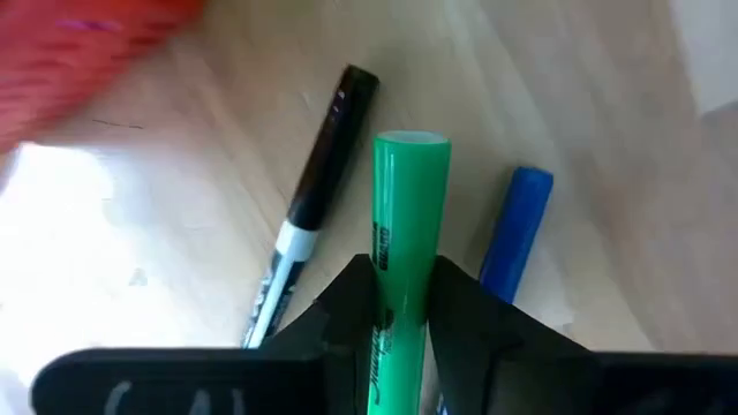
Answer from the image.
| the green marker at pixel (406, 208) observed depth | 8.3 cm |
| lens-to-surface at (609, 341) distance | 11.4 cm |
| depth of the surface at (132, 19) | 8.4 cm |
